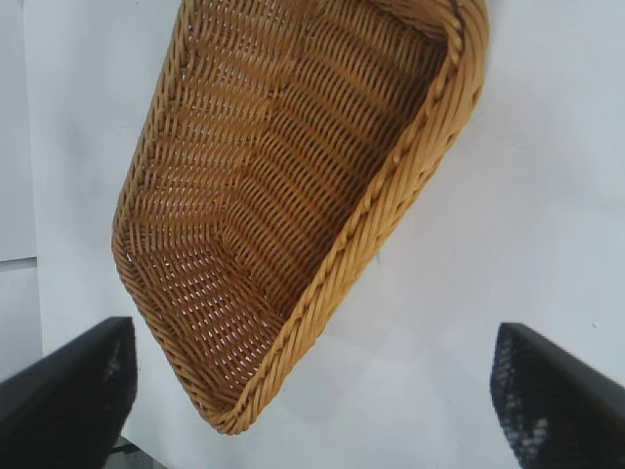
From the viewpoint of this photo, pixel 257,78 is 0.346 m away.
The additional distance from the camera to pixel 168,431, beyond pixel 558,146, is 0.246 m.
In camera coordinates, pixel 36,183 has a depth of 0.642 m.
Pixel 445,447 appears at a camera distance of 0.289 m.
